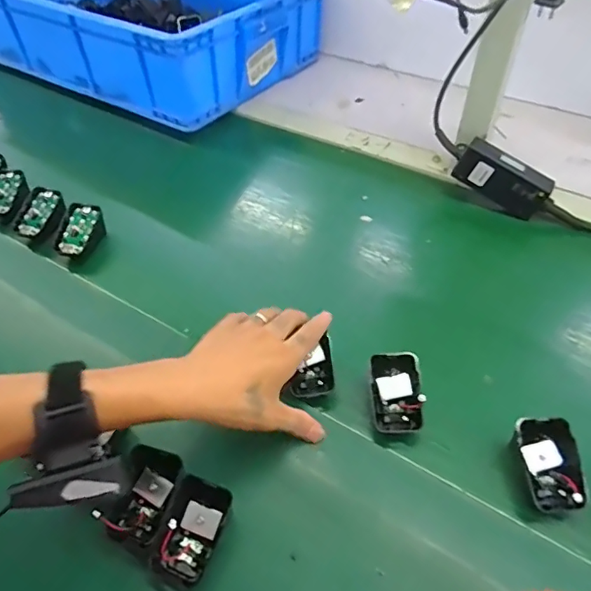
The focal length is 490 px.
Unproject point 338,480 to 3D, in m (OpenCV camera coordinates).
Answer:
(0.035, 0.152, 0.404)

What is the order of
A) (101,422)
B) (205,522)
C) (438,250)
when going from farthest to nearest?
(438,250) → (205,522) → (101,422)

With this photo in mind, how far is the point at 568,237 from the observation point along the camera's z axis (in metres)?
0.61

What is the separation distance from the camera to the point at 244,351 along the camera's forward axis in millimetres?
386

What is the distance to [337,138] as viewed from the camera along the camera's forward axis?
2.496ft

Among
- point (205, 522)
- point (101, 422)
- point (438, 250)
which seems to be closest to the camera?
point (101, 422)

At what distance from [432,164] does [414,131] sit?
0.12 m

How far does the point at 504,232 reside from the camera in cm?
65.5

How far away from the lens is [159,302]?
2.818 ft

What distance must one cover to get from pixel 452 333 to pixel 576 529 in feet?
1.03

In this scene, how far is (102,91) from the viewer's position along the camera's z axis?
0.83 metres

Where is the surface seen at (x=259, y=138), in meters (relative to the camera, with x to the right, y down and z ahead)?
(-0.059, -0.258, 0.810)

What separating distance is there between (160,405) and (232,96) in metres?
0.62

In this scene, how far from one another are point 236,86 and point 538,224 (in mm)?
509

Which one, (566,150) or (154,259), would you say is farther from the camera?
(154,259)

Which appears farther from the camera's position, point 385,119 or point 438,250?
point 385,119

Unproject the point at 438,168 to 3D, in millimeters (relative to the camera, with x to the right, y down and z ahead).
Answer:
(204, -182, 700)

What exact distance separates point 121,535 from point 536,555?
31.4 centimetres

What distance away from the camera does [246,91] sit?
83.4cm

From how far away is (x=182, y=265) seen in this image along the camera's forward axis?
0.84 meters

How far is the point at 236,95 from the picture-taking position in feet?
2.67

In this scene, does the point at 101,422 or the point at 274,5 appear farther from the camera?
the point at 274,5

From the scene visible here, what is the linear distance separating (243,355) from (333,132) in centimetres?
50.3
